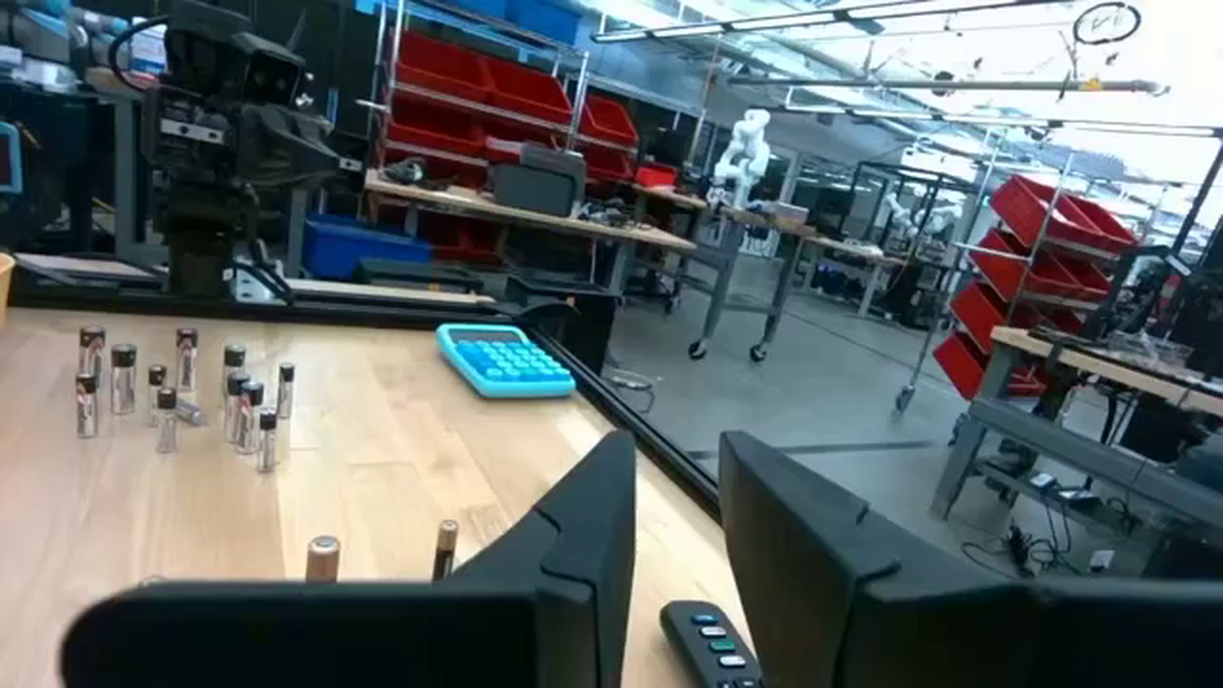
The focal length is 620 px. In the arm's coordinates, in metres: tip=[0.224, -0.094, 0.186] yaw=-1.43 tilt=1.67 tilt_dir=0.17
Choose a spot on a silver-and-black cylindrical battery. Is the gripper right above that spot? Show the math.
Silver-and-black cylindrical battery: pixel (86, 381)
Going straight down, the gripper lands: below the picture
Offset right in the picture ~ -0.323 m
Offset up in the picture ~ 0.269 m
Picture right, in the arm's axes = (cos(yaw), sin(yaw)) = (cos(-1.43), sin(-1.43)) = (0.140, -0.990)
Picture up, in the arm's axes = (-sin(yaw), cos(yaw)) = (0.990, 0.140)
Move = offset right * picture right + offset up * picture up = -0.323 * (0.140, -0.990) + 0.269 * (0.990, 0.140) = (0.221, 0.357) m
Goal = tip + move = (0.224, -0.094) + (0.221, 0.357) = (0.445, 0.263) m
Length of the move = sqrt(0.221**2 + 0.357**2) = 0.420 m
Lined up (within 0.02 m)? 0.420 >= 0.02, so no
